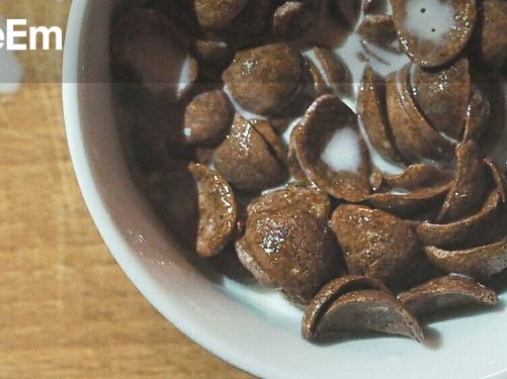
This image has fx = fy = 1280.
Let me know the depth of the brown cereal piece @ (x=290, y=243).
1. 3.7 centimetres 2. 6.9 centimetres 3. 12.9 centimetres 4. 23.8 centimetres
4
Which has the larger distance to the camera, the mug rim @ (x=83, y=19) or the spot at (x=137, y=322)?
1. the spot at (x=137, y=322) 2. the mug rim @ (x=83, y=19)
1
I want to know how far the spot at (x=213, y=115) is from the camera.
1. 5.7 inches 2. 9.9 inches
2
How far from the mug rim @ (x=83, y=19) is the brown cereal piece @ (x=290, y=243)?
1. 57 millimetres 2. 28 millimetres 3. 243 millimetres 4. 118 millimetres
1
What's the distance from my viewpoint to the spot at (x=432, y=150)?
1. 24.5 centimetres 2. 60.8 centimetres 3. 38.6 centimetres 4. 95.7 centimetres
1
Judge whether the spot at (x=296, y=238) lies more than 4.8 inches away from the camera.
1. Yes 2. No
1
